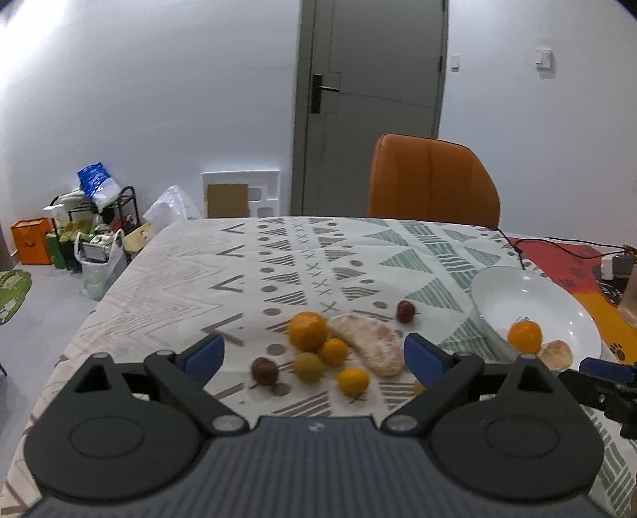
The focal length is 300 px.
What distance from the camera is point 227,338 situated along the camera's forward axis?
0.926ft

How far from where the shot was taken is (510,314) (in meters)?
0.333

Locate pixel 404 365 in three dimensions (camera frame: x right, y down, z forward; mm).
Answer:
(86, 97, 268)

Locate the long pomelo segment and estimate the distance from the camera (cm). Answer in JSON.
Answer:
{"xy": [368, 345], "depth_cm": 27.8}

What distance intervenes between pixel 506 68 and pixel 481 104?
0.273 meters

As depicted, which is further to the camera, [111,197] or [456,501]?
[111,197]

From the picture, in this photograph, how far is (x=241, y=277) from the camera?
0.378 metres

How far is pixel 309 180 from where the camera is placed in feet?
5.692

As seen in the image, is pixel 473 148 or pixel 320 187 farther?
pixel 320 187

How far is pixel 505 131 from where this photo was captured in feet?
3.467

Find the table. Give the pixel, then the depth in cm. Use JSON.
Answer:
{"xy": [191, 255], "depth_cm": 42.1}

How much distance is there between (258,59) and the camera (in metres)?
1.331

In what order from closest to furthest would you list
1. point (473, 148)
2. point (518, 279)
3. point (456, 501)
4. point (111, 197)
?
point (456, 501) → point (518, 279) → point (473, 148) → point (111, 197)

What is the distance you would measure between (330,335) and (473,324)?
0.586 ft

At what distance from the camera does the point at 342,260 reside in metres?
0.429

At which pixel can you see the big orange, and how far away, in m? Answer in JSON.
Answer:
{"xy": [307, 331], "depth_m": 0.268}

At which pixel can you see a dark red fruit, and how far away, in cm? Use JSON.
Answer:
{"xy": [264, 371], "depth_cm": 23.5}

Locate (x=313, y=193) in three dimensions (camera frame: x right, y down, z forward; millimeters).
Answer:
(-16, -443, 1776)

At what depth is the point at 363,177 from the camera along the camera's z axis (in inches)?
69.14

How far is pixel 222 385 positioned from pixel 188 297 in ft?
0.458

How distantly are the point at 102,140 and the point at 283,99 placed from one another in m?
1.181
